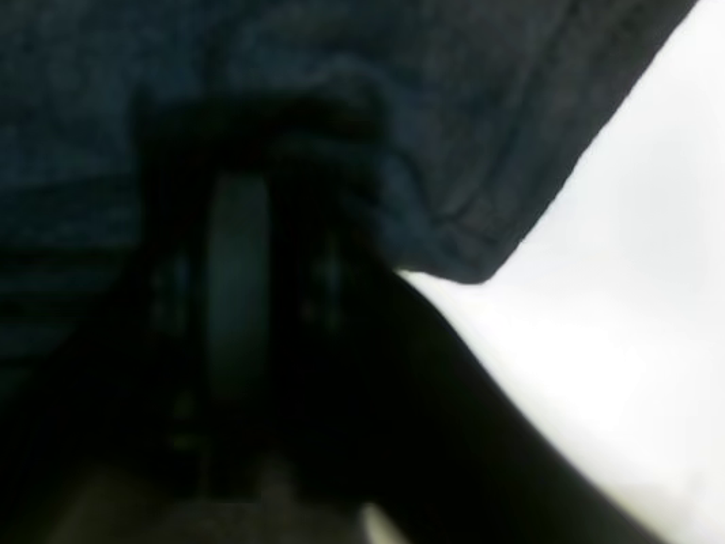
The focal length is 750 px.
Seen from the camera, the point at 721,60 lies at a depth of 12 cm.
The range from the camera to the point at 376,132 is 11 cm.
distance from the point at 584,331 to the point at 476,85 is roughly 5 cm
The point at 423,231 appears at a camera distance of 12 cm.
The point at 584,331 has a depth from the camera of 14 cm.
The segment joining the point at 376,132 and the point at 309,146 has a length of 1 cm.
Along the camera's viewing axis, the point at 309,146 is 11 cm out.
